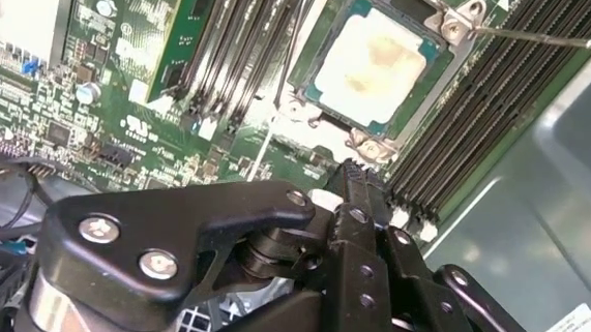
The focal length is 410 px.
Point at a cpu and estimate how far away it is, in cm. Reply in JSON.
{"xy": [371, 64], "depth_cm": 19.4}
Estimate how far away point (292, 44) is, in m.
0.195
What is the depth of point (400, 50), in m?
0.190
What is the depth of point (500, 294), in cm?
19.0
